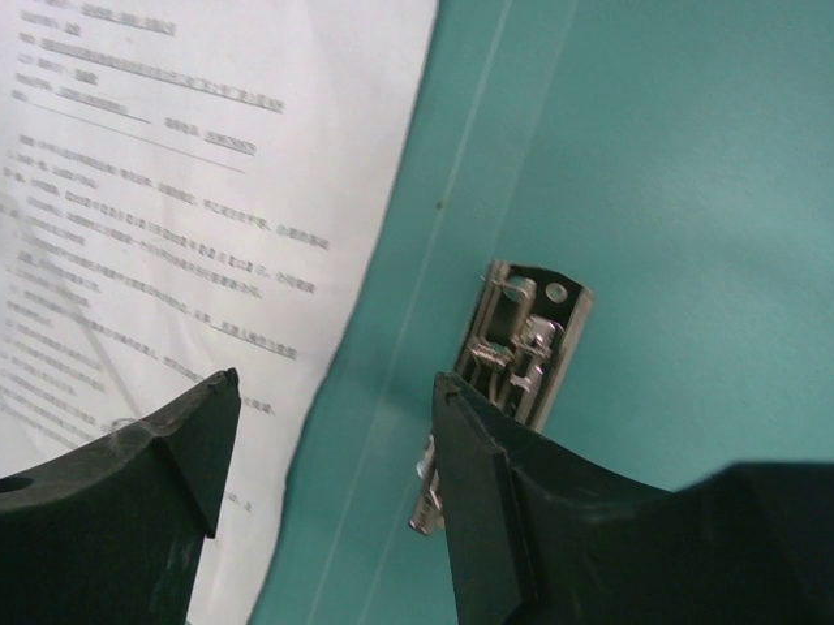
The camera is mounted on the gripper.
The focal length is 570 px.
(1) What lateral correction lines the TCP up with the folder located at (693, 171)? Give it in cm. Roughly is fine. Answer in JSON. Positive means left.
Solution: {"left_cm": -11}
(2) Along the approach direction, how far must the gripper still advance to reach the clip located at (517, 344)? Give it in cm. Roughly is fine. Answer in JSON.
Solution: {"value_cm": 3}
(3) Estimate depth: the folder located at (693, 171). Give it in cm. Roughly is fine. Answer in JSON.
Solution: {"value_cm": 17}
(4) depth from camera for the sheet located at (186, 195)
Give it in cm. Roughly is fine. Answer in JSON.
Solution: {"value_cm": 23}
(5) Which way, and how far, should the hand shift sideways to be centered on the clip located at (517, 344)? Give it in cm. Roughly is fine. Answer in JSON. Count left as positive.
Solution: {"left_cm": -6}
